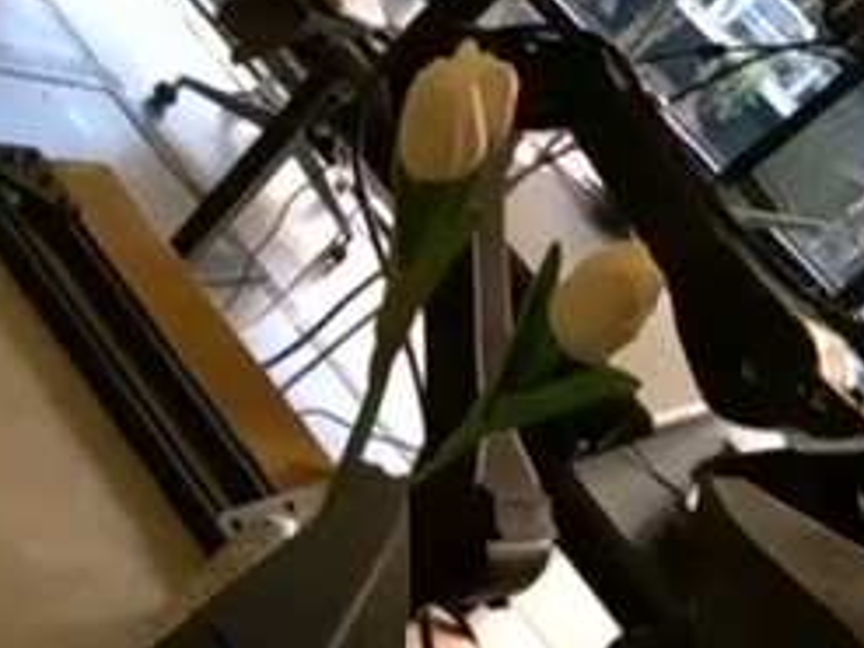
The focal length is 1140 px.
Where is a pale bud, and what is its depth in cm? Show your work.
Pixel: (610, 288)
Endpoints: (558, 337), (653, 266)
Apparent span = √((653 - 558)² + (337 - 266)²) = 119 px
Real span ≈ 4.2 cm
Distance from the camera = focal length × real span / apparent span = 1140 × 4.2 / 119 = 40.2 cm
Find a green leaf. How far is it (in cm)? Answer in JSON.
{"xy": [526, 404], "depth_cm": 42.0}
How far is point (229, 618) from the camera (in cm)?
7.5
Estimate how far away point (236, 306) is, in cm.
246.3
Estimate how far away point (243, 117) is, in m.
3.172
